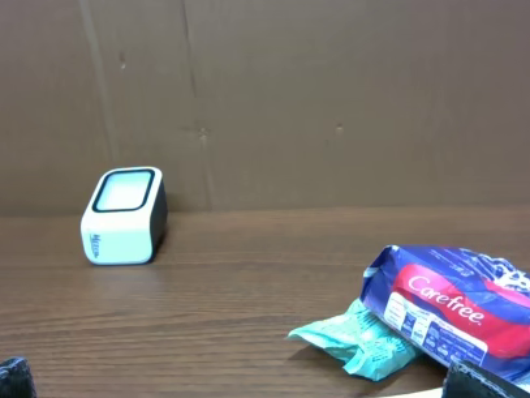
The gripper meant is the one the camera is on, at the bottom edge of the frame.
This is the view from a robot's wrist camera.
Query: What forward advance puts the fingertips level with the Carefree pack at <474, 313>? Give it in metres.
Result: About 0.150 m
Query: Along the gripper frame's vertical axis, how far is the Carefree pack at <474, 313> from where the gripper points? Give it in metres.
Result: 0.090 m down
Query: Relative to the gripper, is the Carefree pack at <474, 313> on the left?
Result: Nope
